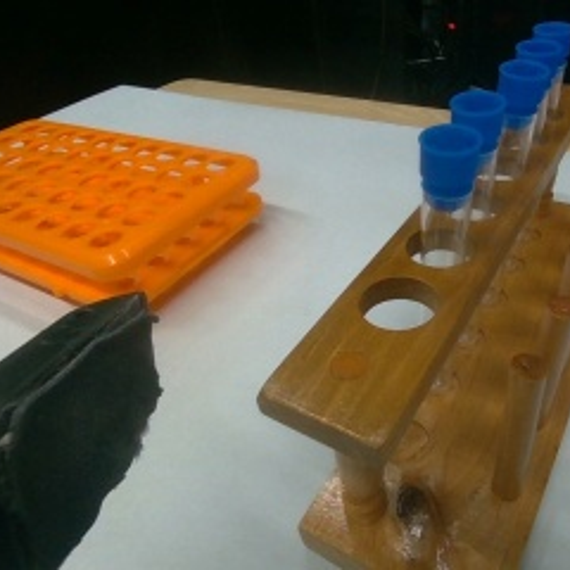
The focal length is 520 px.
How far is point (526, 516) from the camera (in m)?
0.17
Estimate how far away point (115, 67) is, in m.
1.25
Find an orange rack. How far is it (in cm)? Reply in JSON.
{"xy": [93, 210], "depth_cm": 28.9}
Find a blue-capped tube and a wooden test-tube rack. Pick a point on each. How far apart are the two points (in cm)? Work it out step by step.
Blue-capped tube: pixel (447, 141), depth: about 14.4 cm
Wooden test-tube rack: pixel (390, 514), depth: about 17.2 cm
Gap across the image: about 11.8 cm
Depth gap = 17.2 - 14.4 = 2.8 cm
Straight-line distance = sqrt(gap across the image^2 + depth gap^2) = sqrt(11.8^2 + 2.8^2) = 12.1 cm
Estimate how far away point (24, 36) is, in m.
1.04
